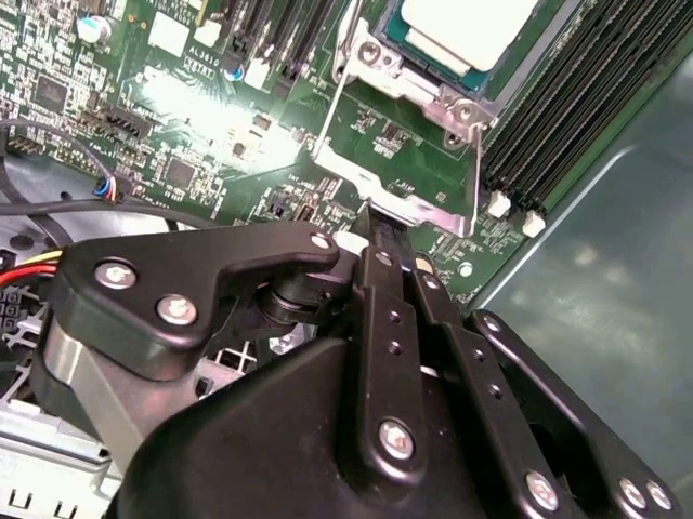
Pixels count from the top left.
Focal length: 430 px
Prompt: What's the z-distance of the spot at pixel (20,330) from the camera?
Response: Around 18.9 cm.

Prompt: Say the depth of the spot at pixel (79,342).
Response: Around 6.9 cm.

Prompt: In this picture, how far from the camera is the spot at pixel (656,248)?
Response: Around 15.2 cm.

